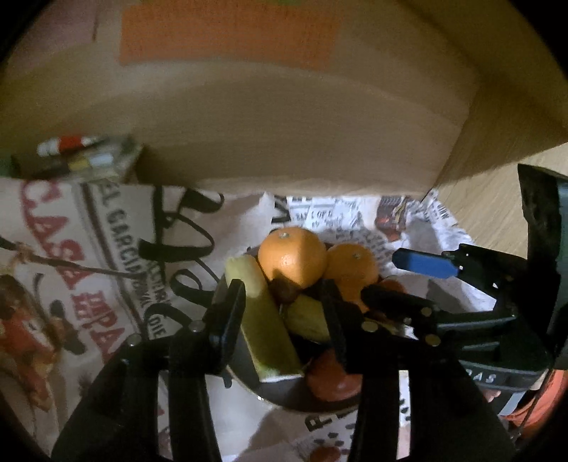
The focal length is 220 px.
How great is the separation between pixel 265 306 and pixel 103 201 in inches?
5.45

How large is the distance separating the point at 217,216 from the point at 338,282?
0.423ft

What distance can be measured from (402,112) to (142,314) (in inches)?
15.52

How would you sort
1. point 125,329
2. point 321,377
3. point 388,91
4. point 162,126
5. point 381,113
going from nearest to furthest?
point 321,377, point 125,329, point 162,126, point 388,91, point 381,113

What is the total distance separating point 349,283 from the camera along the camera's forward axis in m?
0.198

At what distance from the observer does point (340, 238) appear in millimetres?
312

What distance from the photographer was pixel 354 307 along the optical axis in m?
0.093

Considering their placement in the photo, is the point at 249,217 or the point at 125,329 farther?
the point at 249,217

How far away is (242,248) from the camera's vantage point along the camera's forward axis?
0.235m

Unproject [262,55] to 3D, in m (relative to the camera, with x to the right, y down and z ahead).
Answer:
(-0.020, -0.161, 0.155)

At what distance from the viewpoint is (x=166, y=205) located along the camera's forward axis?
0.448ft

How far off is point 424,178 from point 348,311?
1.273 ft

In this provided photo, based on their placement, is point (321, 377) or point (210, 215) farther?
point (210, 215)

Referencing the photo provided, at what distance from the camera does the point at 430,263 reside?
0.147 m

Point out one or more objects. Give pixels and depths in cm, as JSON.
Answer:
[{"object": "small dark brown fruit", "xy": [283, 289], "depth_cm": 17.9}]

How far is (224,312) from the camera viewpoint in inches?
3.59

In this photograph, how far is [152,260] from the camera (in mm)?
142

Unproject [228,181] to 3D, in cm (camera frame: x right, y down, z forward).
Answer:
(-6.5, -5.7, 24.7)
